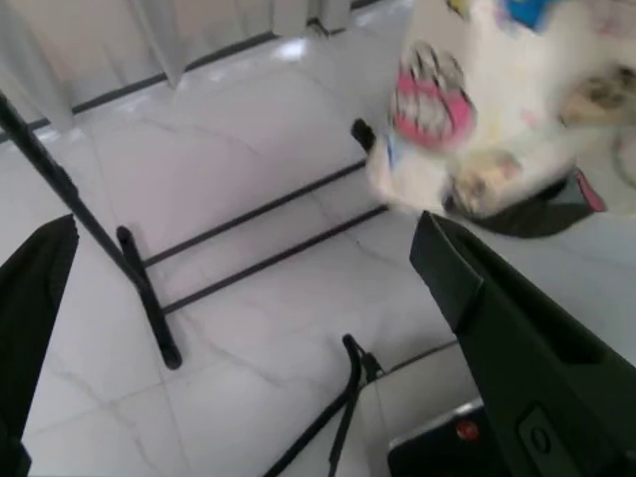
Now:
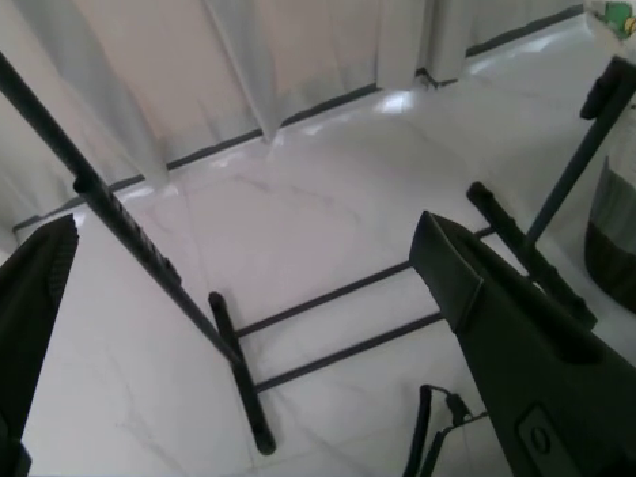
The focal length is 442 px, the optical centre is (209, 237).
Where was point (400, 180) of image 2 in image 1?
[293, 119]
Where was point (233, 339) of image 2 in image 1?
[141, 268]
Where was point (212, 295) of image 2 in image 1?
[120, 230]
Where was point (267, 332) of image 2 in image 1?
[172, 260]
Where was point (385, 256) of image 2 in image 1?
[280, 185]
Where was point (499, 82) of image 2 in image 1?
[379, 33]
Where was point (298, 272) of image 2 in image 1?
[201, 205]
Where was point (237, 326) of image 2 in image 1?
[144, 257]
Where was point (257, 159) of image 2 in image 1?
[163, 103]
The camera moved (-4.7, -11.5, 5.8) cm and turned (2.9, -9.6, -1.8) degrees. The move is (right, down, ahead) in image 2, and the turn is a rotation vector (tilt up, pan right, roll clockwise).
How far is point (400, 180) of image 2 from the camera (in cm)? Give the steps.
In image 1: (293, 119)
Lens distortion: small
With the camera's turn undone = (293, 119) rotated by (-2.9, 9.6, 1.8) degrees = (375, 142)
Shift in y = 142 − 180 = -38 px
Pixels from centre = 142 − 237 = -95 px
Depth = (focal length × move down − pixels from centre × move ahead) ÷ shift = (442 × (-11.5) − (-95) × 5.8) ÷ (-38) = (-5083 − (-551)) ÷ (-38) = -4532 ÷ (-38) = 119.3 cm
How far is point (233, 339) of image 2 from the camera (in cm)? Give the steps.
In image 1: (141, 268)
Lens distortion: small
With the camera's turn undone = (141, 268) rotated by (-2.9, 9.6, 1.8) degrees = (214, 289)
Shift in y = 289 − 339 = -50 px
Pixels from centre = 289 − 237 = 52 px
Depth = (focal length × move down − pixels from centre × move ahead) ÷ shift = (442 × (-11.5) − 52 × 5.8) ÷ (-50) = (-5083 − 301.6) ÷ (-50) = -5384.6 ÷ (-50) = 107.7 cm
